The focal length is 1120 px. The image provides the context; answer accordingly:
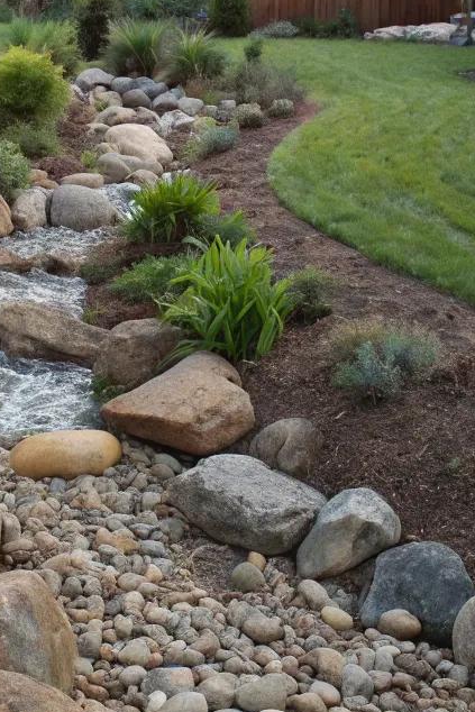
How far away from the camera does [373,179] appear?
9.24 metres

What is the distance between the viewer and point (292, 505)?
15.5 ft

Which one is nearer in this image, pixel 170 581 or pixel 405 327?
pixel 170 581

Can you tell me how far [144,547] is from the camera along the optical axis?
4725 millimetres

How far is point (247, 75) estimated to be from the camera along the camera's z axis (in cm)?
1360

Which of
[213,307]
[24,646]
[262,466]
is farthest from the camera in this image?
[213,307]

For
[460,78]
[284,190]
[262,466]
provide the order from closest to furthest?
1. [262,466]
2. [284,190]
3. [460,78]

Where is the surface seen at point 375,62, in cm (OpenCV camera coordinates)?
(213, -454, 1704)

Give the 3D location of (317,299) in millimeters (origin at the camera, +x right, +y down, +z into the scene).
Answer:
(443, -323, 6256)

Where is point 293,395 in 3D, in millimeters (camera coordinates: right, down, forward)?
(274, 188, 5546)

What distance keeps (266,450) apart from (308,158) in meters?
5.38

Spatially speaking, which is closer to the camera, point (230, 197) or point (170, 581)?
point (170, 581)

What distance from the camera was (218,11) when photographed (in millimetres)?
19970

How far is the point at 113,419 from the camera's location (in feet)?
18.4

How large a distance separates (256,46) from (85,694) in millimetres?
12247

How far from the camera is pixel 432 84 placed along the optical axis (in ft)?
48.2

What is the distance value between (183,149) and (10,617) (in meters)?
8.58

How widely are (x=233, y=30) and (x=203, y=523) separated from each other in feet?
54.9

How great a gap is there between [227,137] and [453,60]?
24.9 ft

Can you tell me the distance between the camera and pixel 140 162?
10.8m

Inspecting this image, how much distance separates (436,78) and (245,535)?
12030 mm

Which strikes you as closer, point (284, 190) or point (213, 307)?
point (213, 307)

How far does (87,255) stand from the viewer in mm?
8336
